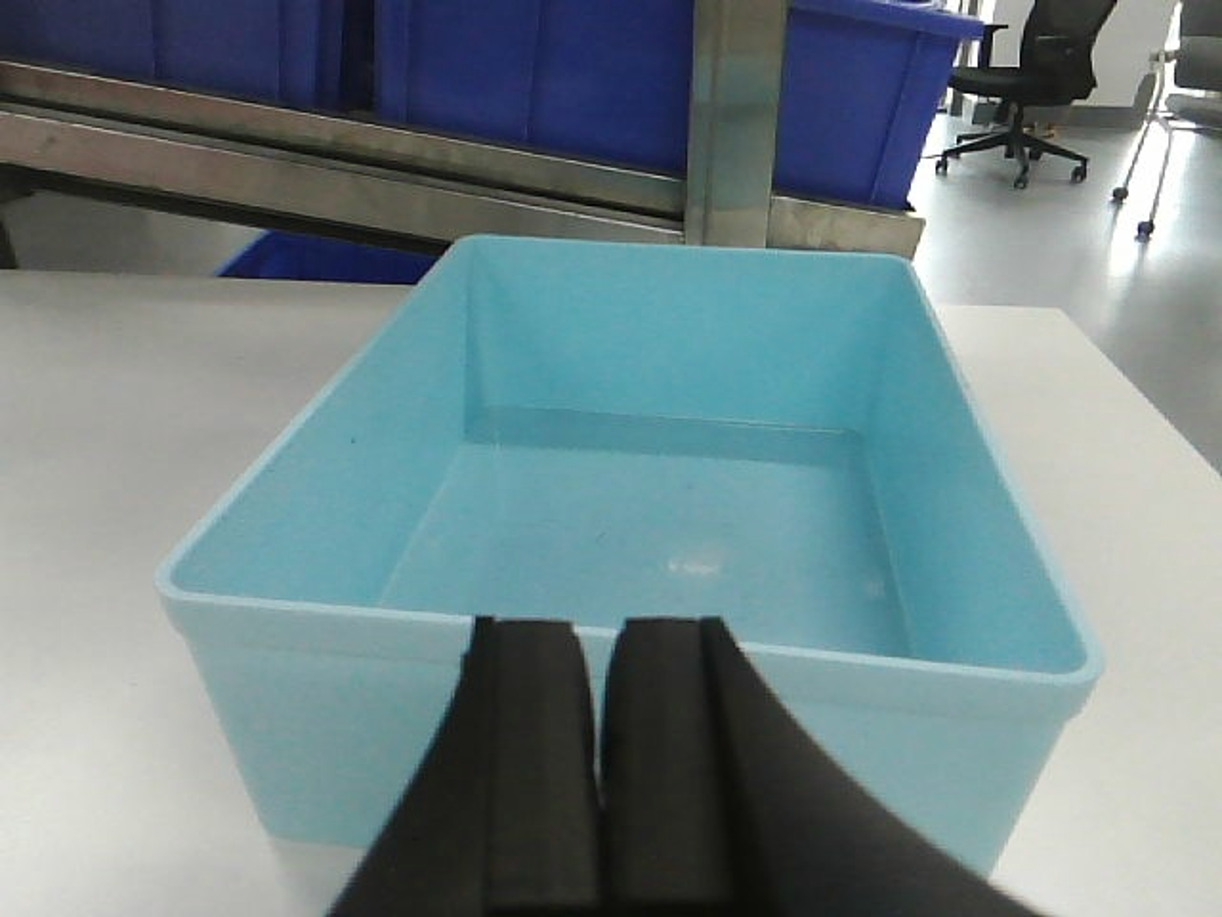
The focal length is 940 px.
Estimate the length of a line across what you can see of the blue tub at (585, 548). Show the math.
Actual size ≈ 23.8 cm
Opposite edges: (195, 532), (1052, 568)
Size in the image = √((1052 - 195)² + (568 - 532)²) = 858 px
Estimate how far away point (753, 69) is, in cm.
64.3
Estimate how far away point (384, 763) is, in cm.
26.9
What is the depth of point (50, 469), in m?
0.495
